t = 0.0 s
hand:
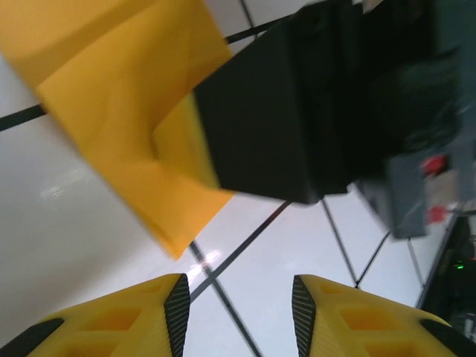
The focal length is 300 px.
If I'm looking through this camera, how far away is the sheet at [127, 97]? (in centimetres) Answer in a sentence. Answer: The sheet at [127, 97] has a depth from the camera of 12 centimeters.
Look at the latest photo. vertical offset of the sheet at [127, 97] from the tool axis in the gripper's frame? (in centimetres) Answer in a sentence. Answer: In the wrist camera image, the vertical offset of the sheet at [127, 97] from the gripper's pointing line is 5 centimeters up.
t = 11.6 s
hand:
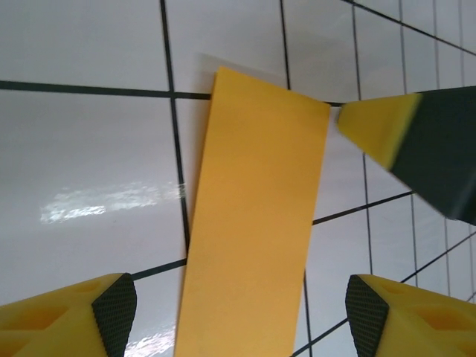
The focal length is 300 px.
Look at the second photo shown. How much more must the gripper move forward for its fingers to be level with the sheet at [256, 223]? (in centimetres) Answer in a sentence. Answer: The axial distance from the jaws to the sheet at [256, 223] is 9 centimeters.
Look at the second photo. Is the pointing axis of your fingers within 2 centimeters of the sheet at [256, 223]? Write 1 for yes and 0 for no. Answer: 0
